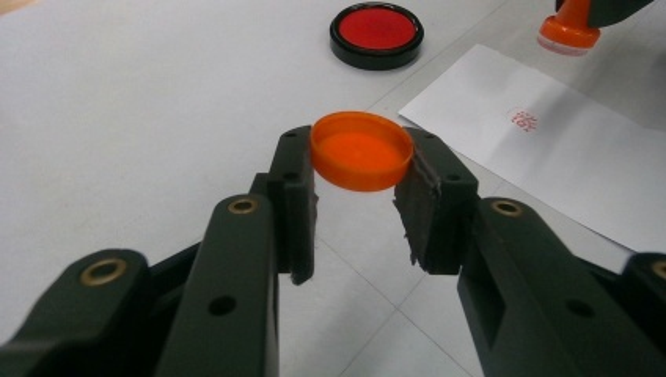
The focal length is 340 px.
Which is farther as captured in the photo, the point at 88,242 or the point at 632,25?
the point at 632,25

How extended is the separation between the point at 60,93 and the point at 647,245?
358 mm

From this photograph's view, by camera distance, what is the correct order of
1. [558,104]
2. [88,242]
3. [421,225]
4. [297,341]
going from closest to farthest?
[421,225] → [297,341] → [88,242] → [558,104]

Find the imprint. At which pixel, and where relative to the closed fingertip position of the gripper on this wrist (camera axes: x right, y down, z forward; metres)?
(523,120), offset (0.116, -0.039, 0.107)

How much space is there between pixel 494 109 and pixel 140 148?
0.22 meters

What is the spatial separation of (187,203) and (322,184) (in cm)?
7.3

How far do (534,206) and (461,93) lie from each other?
9.1 centimetres

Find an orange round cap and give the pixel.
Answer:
[362, 150]

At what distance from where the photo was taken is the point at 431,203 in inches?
3.24

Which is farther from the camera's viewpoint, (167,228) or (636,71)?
(636,71)

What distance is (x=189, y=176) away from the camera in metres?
0.19

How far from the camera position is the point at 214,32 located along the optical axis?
0.883 ft

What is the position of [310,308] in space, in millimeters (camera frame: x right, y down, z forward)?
(-10, 53, 151)

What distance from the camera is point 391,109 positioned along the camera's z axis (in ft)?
0.72

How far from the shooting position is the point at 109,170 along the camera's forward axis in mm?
194

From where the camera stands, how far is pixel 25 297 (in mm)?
153

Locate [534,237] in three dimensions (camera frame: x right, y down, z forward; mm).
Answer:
(39, 10, 66)

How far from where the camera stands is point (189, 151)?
0.20m

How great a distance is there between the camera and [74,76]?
0.24m
